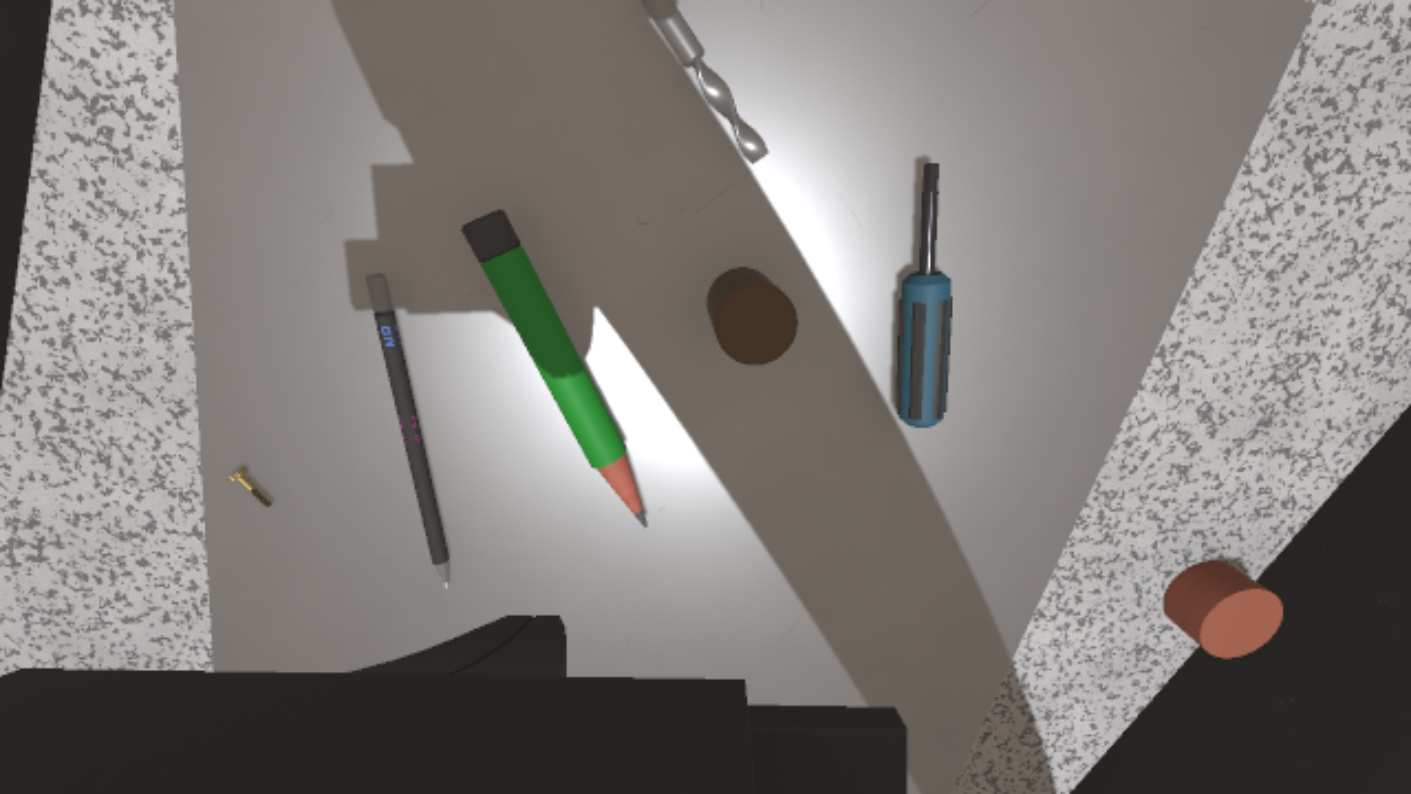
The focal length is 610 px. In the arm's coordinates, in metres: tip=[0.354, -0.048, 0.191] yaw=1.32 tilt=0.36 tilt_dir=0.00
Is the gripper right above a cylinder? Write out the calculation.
Cylinder: pixel (750, 316)
Going straight down, the gripper lands at: (594, 419)
Gap right in the image ~ 0.060 m
Gap up in the image ~ 0.047 m
Image right, in the arm's axes = (cos(yaw), sin(yaw)) = (cos(1.32), sin(1.32)) = (0.248, 0.969)
Image up, in the arm's axes = (-sin(yaw), cos(yaw)) = (-0.969, 0.248)
Move = gap right * image right + gap up * image up = 0.060 * (0.248, 0.969) + 0.047 * (-0.969, 0.248) = (-0.031, 0.070) m
Target = tip + move = (0.354, -0.048) + (-0.031, 0.070) = (0.323, 0.022) m
Length of the move = sqrt((-0.031)**2 + 0.070**2) = 0.077 m
Lined up (within 0.02 m)? 0.077 >= 0.02, so no
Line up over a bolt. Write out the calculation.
Bolt: pixel (250, 486)
Going straight down, the gripper lands at: (594, 419)
Gap right in the image ~ -0.148 m
Gap up in the image ~ -0.030 m
Image right, in the arm's axes = (cos(yaw), sin(yaw)) = (cos(1.32), sin(1.32)) = (0.248, 0.969)
Image up, in the arm's axes = (-sin(yaw), cos(yaw)) = (-0.969, 0.248)
Move = gap right * image right + gap up * image up = -0.148 * (0.248, 0.969) + (-0.030) * (-0.969, 0.248) = (-0.008, -0.151) m
Target = tip + move = (0.354, -0.048) + (-0.008, -0.151) = (0.346, -0.199) m
Length of the move = sqrt((-0.008)**2 + (-0.151)**2) = 0.151 m
Already lined up (within 0.02 m)? 0.151 >= 0.02, so no
